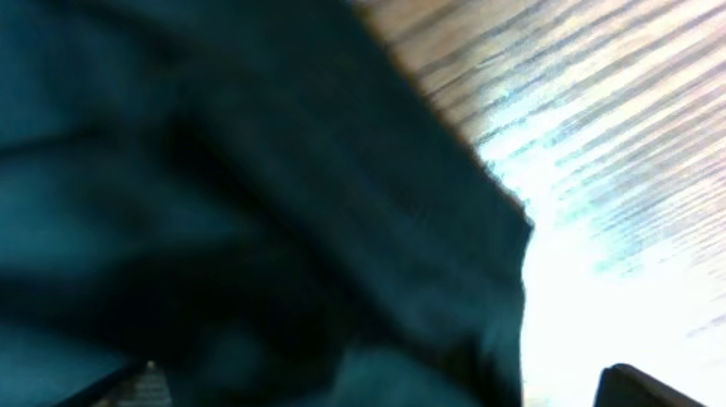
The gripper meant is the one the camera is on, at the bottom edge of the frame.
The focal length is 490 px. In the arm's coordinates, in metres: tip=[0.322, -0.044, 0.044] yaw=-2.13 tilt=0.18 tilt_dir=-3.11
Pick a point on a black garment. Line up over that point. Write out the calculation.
Black garment: at (202, 205)
Going straight down, the gripper lands at: (364, 250)
Error right in the picture ≈ -0.040 m
Error up in the picture ≈ 0.016 m
Picture right, in the arm's axes = (cos(yaw), sin(yaw)) = (cos(-2.13), sin(-2.13)) = (-0.531, -0.848)
Picture up, in the arm's axes = (-sin(yaw), cos(yaw)) = (0.848, -0.531)
Move = error right · picture right + error up · picture up = -0.040 · (-0.531, -0.848) + 0.016 · (0.848, -0.531) = (0.035, 0.025) m
New position = tip + move = (0.322, -0.044) + (0.035, 0.025) = (0.357, -0.019) m
Distance to move = √(0.035² + 0.025²) = 0.043 m
Already lined up (within 0.02 m)? 0.043 ≥ 0.02, so no
